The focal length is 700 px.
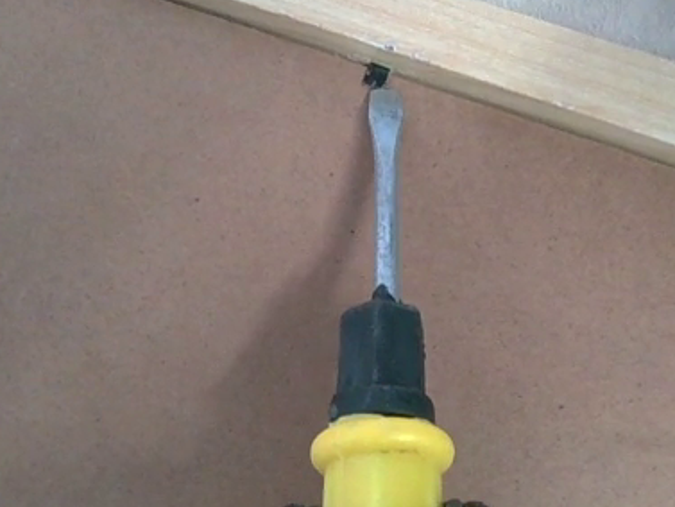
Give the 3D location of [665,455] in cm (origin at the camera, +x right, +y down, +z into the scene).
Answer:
(5.6, 3.4, 11.4)

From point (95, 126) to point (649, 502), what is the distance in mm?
123

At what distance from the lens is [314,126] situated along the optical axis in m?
0.136

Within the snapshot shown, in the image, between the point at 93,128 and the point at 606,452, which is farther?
the point at 93,128

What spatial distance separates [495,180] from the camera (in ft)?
0.424

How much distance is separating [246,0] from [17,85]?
50 millimetres

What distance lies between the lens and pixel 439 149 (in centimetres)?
13.2

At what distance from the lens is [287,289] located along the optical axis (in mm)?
128

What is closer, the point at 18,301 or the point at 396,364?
the point at 396,364

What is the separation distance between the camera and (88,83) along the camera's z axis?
0.144 metres

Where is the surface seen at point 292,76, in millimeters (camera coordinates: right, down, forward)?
(-9, -34, 139)

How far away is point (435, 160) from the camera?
0.431ft

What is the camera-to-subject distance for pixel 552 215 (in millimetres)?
126

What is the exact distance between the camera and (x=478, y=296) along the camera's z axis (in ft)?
0.407

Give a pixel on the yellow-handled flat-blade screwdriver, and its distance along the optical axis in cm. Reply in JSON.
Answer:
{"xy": [378, 368], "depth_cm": 9.6}

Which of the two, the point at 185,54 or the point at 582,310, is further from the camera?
the point at 185,54

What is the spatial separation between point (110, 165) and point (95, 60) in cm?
2.3

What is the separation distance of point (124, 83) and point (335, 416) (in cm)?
8.5
